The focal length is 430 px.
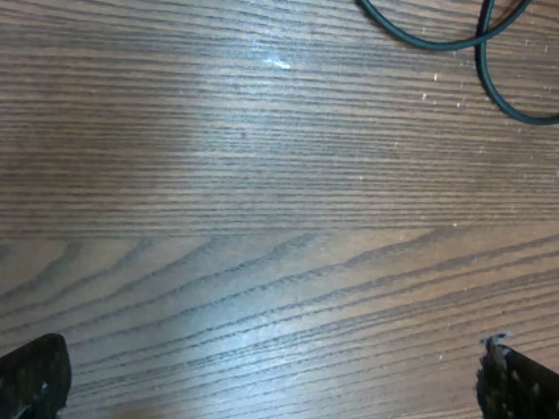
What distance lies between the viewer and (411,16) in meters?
0.202

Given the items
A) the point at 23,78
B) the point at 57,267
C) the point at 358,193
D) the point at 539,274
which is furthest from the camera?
the point at 539,274

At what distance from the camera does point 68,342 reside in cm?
20.4

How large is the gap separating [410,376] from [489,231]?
0.318 feet

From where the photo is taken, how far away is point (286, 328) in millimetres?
229

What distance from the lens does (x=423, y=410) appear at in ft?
0.869

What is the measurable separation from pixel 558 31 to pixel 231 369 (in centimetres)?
24.6

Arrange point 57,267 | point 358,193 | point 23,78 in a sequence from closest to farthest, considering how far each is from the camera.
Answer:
1. point 23,78
2. point 57,267
3. point 358,193

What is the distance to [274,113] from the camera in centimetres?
19.9

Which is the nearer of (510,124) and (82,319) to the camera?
(82,319)

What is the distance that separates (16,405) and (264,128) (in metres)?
0.149

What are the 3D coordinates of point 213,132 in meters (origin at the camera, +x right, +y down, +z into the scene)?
(-0.030, -0.035, 0.195)

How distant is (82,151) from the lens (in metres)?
0.185

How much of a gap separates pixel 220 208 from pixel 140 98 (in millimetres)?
60

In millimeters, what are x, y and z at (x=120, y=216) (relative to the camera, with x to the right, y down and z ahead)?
(-72, 3, 195)

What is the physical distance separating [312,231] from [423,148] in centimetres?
7.1

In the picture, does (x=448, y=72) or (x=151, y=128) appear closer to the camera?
(x=151, y=128)

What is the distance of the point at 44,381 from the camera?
0.280 feet

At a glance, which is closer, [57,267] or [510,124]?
[57,267]

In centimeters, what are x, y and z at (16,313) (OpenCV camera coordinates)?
(-12.1, 4.8, 19.6)

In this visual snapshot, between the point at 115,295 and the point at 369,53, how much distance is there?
0.545ft

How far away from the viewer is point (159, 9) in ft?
0.585

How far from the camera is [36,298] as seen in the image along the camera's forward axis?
19.6cm
